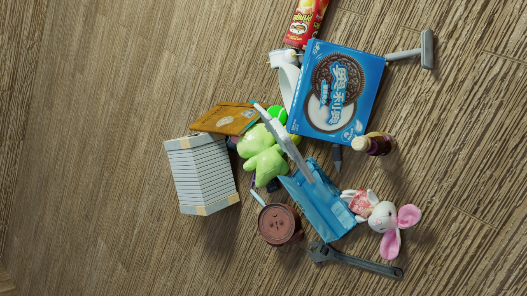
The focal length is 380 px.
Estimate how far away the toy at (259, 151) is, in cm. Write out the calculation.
Opposite edges: (252, 125), (285, 175)
Actual span ≈ 17.8 cm
Span in the image = sqrt((285 - 252)^2 + (175 - 125)^2) = 60 px
Depth = focal length * actual span / span in the image = 380 * 17.8 / 60 = 112.7 cm
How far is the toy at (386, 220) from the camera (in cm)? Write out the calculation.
Opposite edges: (345, 189), (394, 259)
Actual span ≈ 21.0 cm
Span in the image = sqrt((394 - 345)^2 + (259 - 189)^2) = 85 px
Depth = focal length * actual span / span in the image = 380 * 21.0 / 85 = 93.9 cm
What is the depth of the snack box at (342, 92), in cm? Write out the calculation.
Opposite edges: (346, 47), (322, 140)
Actual span ≈ 24.3 cm
Span in the image = sqrt((346 - 322)^2 + (140 - 47)^2) = 96 px
Depth = focal length * actual span / span in the image = 380 * 24.3 / 96 = 96.2 cm
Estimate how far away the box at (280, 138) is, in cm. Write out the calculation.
Opposite edges: (255, 102), (314, 182)
Actual span ≈ 25.9 cm
Span in the image = sqrt((314 - 255)^2 + (182 - 102)^2) = 99 px
Depth = focal length * actual span / span in the image = 380 * 25.9 / 99 = 99.4 cm
